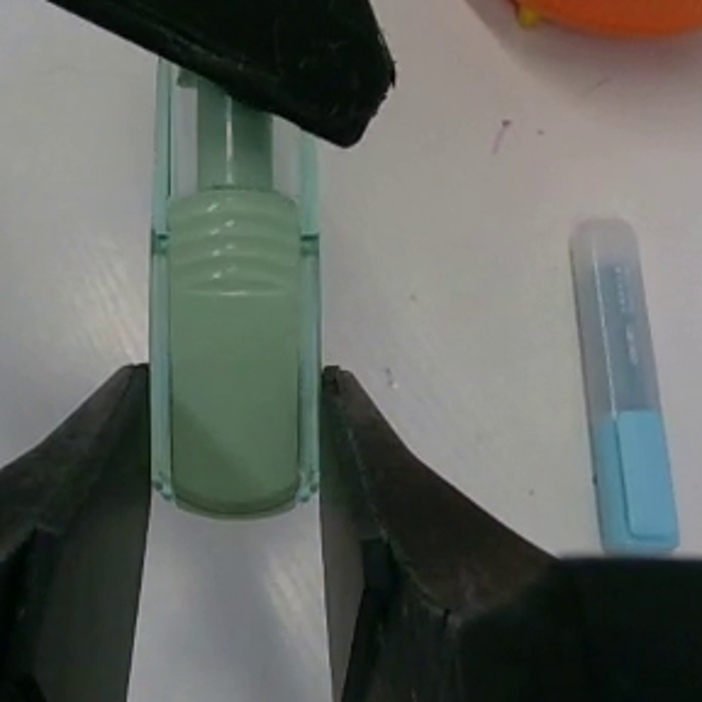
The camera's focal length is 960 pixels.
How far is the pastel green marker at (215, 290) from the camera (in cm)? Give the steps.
Physical size ≈ 2.5 cm
Edges: (152, 290), (320, 290)
Size in the image = 320 − 152 = 168 px
Distance = focal length × physical size ÷ size in the image = 960 × 2.5 ÷ 168 = 14.3 cm
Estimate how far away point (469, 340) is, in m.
0.343
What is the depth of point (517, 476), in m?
0.323
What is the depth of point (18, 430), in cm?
32.4
